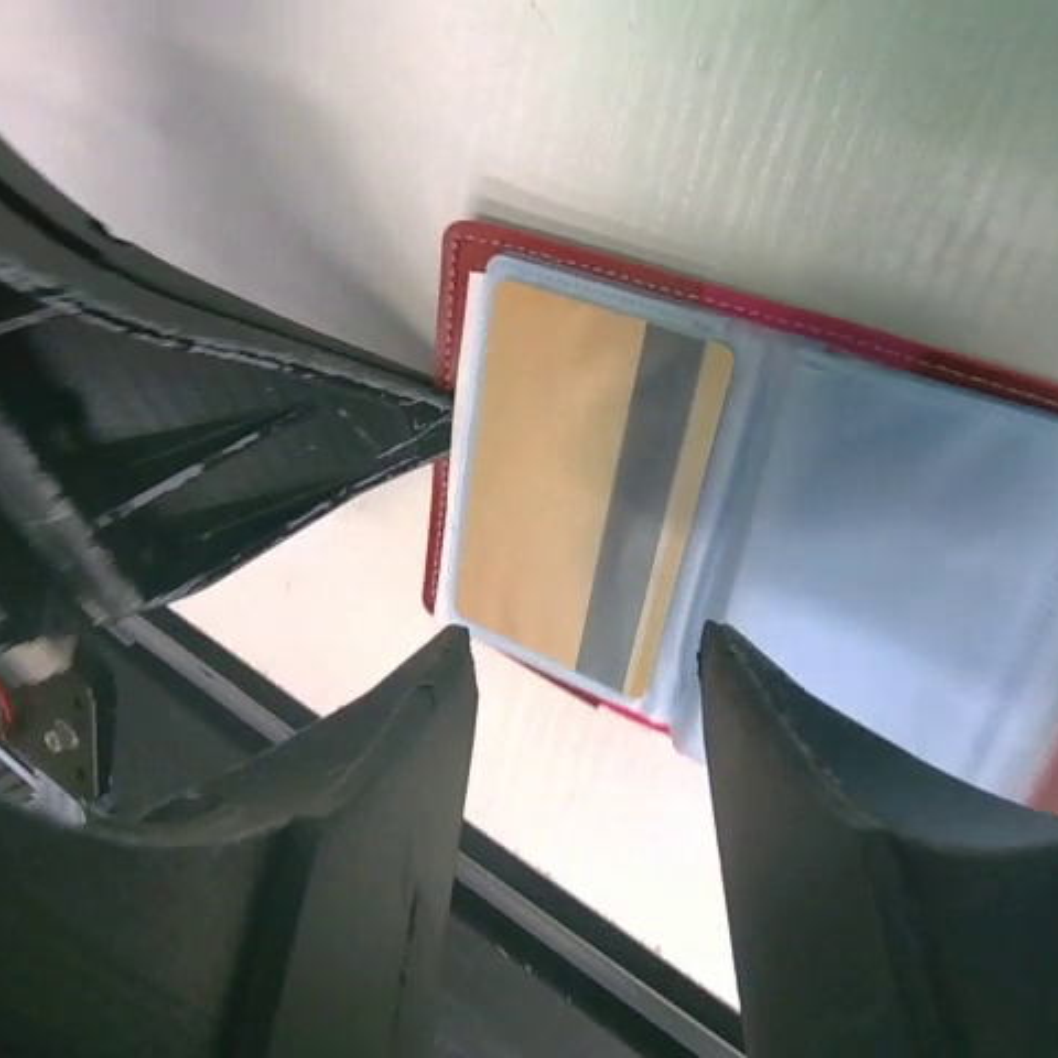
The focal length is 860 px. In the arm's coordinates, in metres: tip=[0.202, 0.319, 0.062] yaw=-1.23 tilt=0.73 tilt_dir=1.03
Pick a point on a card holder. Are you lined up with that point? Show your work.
Card holder: at (957, 545)
Where the gripper would land, going straight down: (684, 566)
Error right in the picture: about 0.053 m
Error up in the picture: about 0.012 m
Picture right, in the arm's axes = (cos(yaw), sin(yaw)) = (cos(-1.23), sin(-1.23)) = (0.334, -0.942)
Picture up, in the arm's axes = (-sin(yaw), cos(yaw)) = (0.942, 0.334)
Move = error right * picture right + error up * picture up = 0.053 * (0.334, -0.942) + 0.012 * (0.942, 0.334) = (0.029, -0.046) m
Target = tip + move = (0.202, 0.319) + (0.029, -0.046) = (0.231, 0.273) m
Length of the move = sqrt(0.029^2 + (-0.046)^2) = 0.054 m
Lined up (within 0.02 m)? 0.054 >= 0.02, so no
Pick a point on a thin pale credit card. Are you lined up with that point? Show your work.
Thin pale credit card: at (600, 402)
Where the gripper would land, going straight down: (684, 566)
Error right in the picture: about -0.019 m
Error up in the picture: about 0.033 m
Picture right, in the arm's axes = (cos(yaw), sin(yaw)) = (cos(-1.23), sin(-1.23)) = (0.334, -0.942)
Picture up, in the arm's axes = (-sin(yaw), cos(yaw)) = (0.942, 0.334)
Move = error right * picture right + error up * picture up = -0.019 * (0.334, -0.942) + 0.033 * (0.942, 0.334) = (0.025, 0.029) m
Target = tip + move = (0.202, 0.319) + (0.025, 0.029) = (0.227, 0.348) m
Length of the move = sqrt(0.025^2 + 0.029^2) = 0.038 m
Lined up (within 0.02 m)? 0.038 >= 0.02, so no
